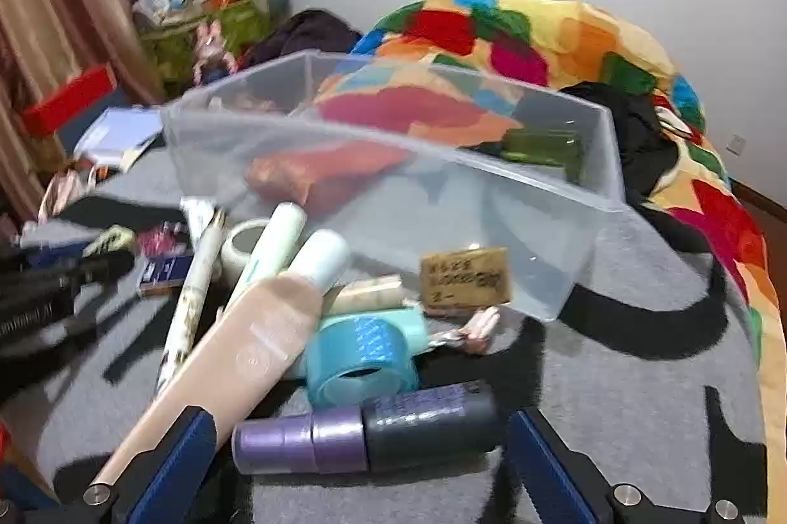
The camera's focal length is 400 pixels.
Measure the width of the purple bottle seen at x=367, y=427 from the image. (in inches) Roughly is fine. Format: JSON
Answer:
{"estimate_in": 1}
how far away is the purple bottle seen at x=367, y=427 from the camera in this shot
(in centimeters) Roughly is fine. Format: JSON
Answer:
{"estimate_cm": 12}
